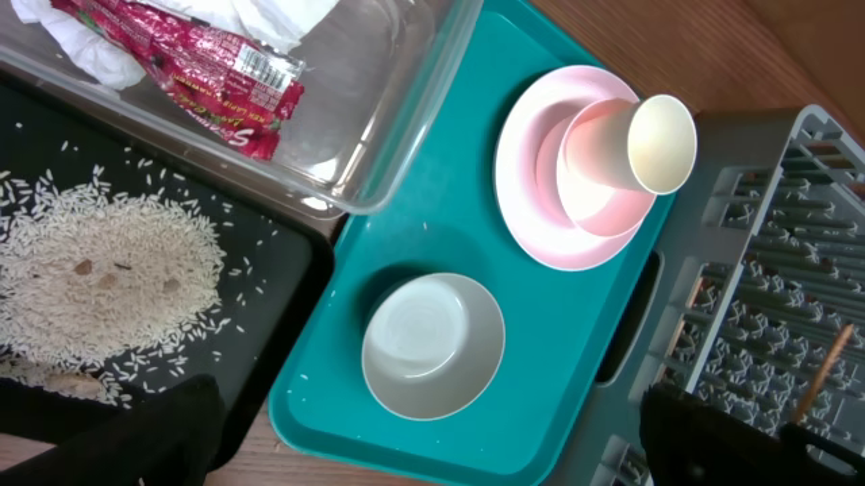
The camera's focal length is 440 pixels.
* **the red wrapper @ (226,80) lateral displacement relative to the gripper:** 12 centimetres left.
* **jaw tips to the teal serving tray @ (439,231) forward along the gripper's axis:** 28 centimetres.
* **gripper advance to level with the red wrapper @ (226,80):** 20 centimetres.
